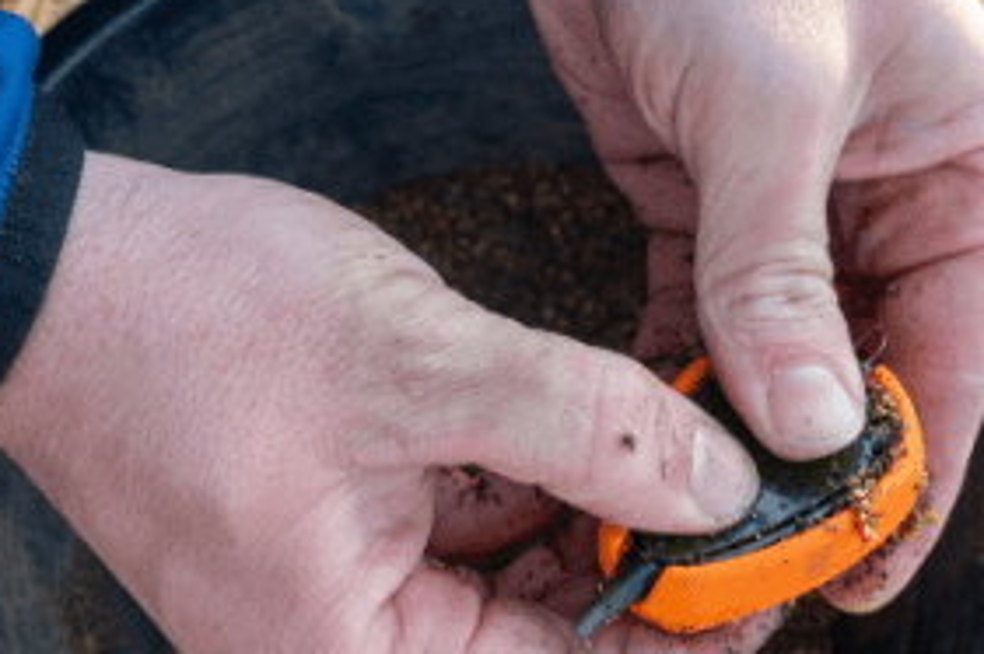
**Question:** Check whether the orange object at (786, 554) measures more than 6.2 cm from side to side. True or false?
**Answer:** false

**Question:** Give me the width of the orange bait mould at (775, 526), please. Report lengths in centimeters. Tell me briefly.
**Answer:** The orange bait mould at (775, 526): about 4.6 cm.

**Question:** How far are the orange bait mould at (775, 526) and the jacket cuff at (5, 274) from each other? Report lengths in centimeters. Tell me briefly.
**Answer:** They're about 14.7 cm apart.

**Question:** How long does the orange bait mould at (775, 526) measure from end to end? Report lengths in centimeters. Tell me briefly.
**Answer:** 7.3 cm, roughly.

